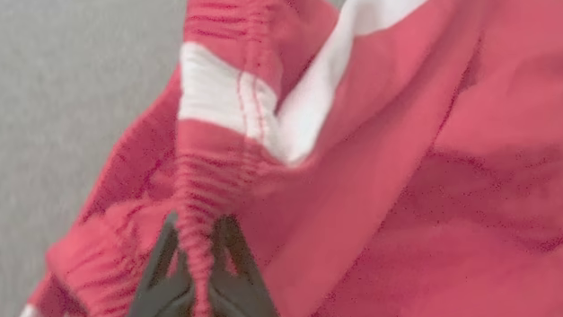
In this image, the depth of the garment at x=477, y=217 is roughly 15.3 cm.
The extra depth of pixel x=139, y=39 over pixel x=14, y=207 is 7.1 cm.
Measured from the camera, pixel x=483, y=42 is 18.7 cm away.
A string stretched from the garment at x=477, y=217 to pixel x=520, y=241 would measure 1.5 cm.
The range offset of pixel x=520, y=241 beyond pixel x=363, y=187 is 2.0 cm.
From where the picture was taken, pixel x=105, y=85 is about 18.7 cm away.
